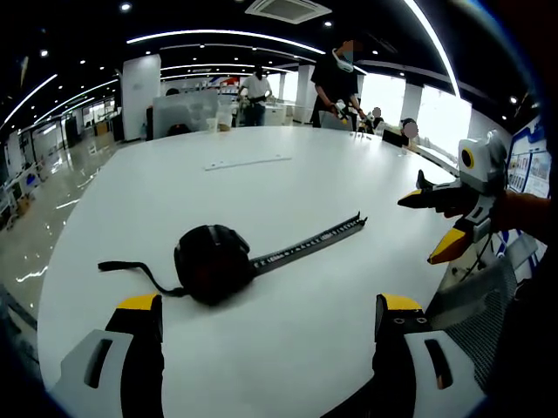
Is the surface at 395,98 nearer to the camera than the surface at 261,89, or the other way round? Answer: The surface at 261,89.
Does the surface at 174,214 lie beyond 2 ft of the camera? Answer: No.
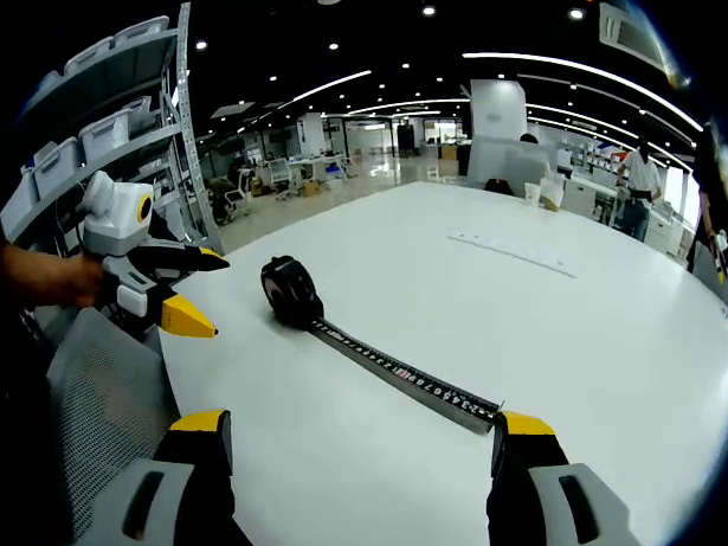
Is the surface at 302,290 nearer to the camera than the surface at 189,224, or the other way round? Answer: The surface at 302,290.
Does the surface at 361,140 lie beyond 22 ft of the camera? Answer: No.
